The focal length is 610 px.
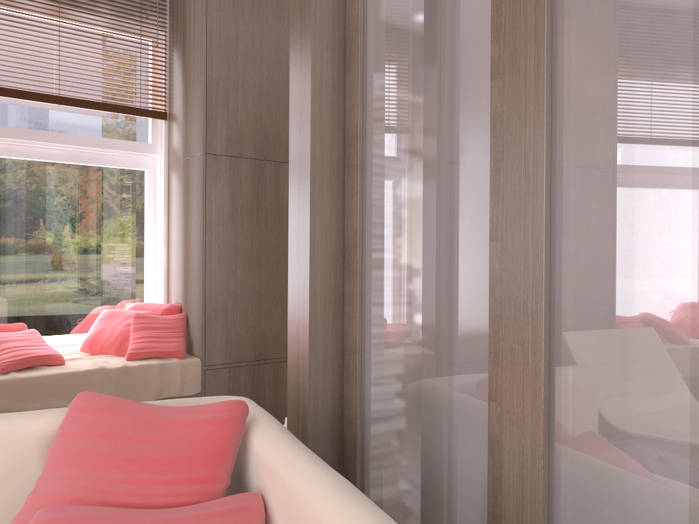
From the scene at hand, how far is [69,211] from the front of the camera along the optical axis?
395 cm

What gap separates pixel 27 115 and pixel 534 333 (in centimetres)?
375

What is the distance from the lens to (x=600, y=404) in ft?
2.80

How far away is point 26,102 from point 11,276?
3.55 ft

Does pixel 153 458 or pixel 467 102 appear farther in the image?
pixel 153 458

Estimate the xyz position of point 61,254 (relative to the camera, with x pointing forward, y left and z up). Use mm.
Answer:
(3927, 1866, 51)

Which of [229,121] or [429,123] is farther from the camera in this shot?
[229,121]

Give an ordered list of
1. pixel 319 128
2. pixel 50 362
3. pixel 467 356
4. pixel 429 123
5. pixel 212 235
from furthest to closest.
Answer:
pixel 212 235
pixel 50 362
pixel 319 128
pixel 429 123
pixel 467 356

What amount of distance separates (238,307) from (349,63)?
7.89 feet

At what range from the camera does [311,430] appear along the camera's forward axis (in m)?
1.75

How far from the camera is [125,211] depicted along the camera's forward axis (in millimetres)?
4159

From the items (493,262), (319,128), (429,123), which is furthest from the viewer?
(319,128)

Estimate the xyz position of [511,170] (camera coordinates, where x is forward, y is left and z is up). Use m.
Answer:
(1.01, -0.27, 0.15)

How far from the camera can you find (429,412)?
1362 millimetres

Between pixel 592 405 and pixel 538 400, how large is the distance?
10 centimetres

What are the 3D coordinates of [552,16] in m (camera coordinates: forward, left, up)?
(0.94, -0.32, 0.38)

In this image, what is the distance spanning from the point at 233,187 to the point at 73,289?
1.26 m

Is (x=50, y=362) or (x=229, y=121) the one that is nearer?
(x=50, y=362)

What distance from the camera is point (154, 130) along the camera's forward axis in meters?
4.19

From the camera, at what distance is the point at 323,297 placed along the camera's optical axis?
176 cm

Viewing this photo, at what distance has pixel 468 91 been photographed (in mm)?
1226

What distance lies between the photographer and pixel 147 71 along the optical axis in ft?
13.5

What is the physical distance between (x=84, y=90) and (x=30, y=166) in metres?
0.60
